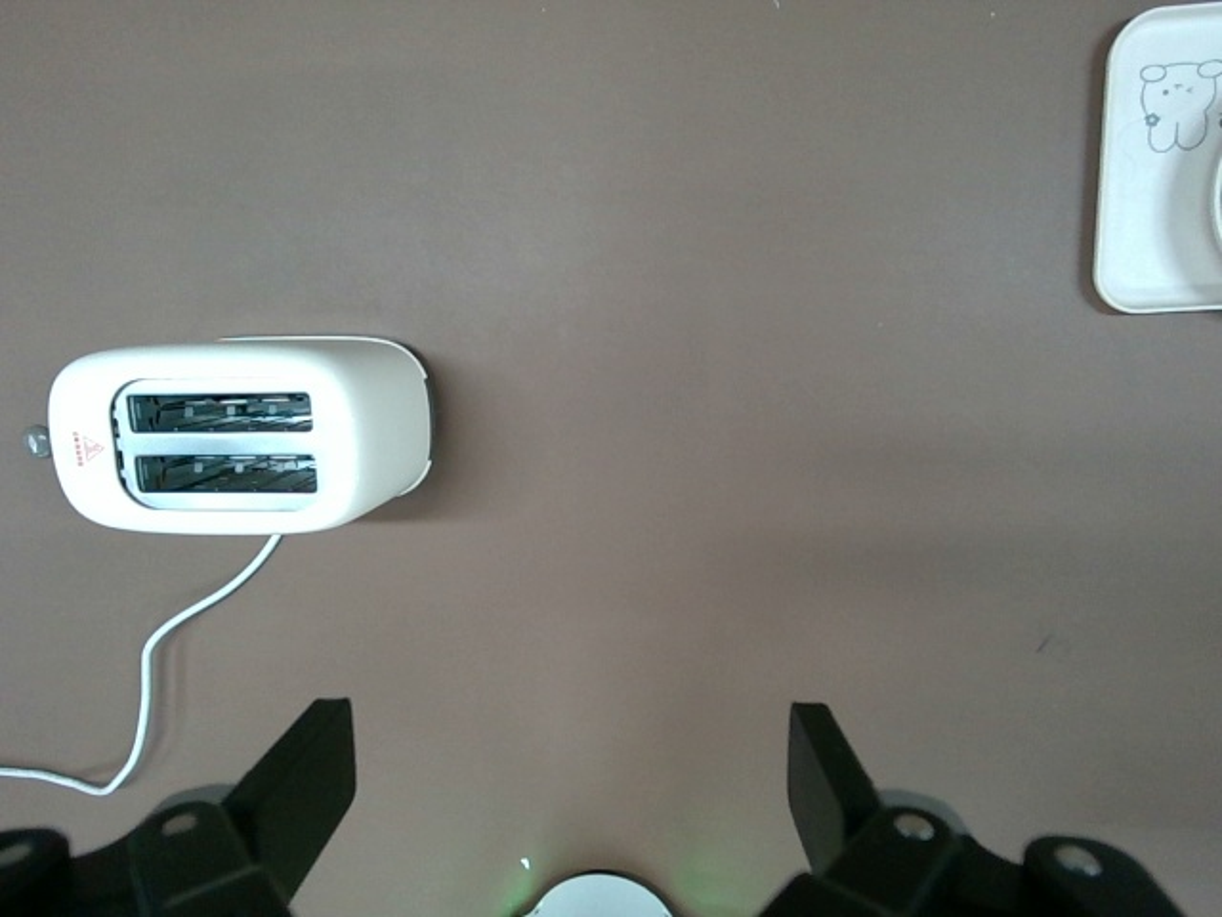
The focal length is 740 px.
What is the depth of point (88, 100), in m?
0.61
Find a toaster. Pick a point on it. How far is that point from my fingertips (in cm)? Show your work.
Where the fingertips would meet: pixel (570, 746), depth ≈ 16.4 cm
Toaster: pixel (239, 432), depth ≈ 50.0 cm
Forward = object depth − fingertip depth = 50.0 − 16.4 = 33.6 cm
Right of the fingertips ≈ -24.6 cm
Down from the fingertips ≈ -8.5 cm
Straight-line distance = √(forward² + right² + down²) = √(33.6² + (-24.6)² + (-8.5)²) = 42.5 cm
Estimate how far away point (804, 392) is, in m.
0.62
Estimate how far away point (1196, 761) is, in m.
0.65
